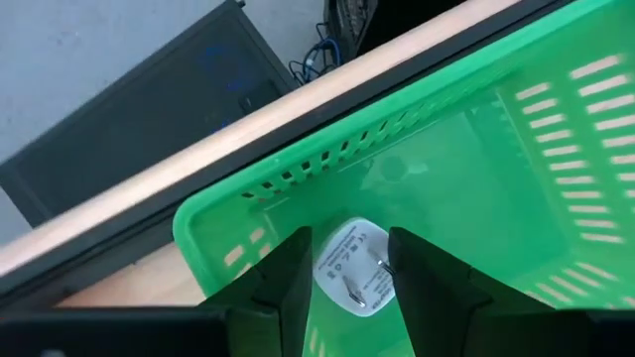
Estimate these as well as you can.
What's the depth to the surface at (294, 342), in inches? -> The camera is 3.0 inches from the surface at (294, 342).
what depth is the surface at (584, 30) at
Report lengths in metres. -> I'd estimate 0.100 metres.
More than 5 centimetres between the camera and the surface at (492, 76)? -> Yes
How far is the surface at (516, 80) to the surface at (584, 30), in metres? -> Close to 0.033 metres.
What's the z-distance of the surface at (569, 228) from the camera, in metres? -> About 0.143 metres.
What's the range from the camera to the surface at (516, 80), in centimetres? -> 13.3 centimetres from the camera.
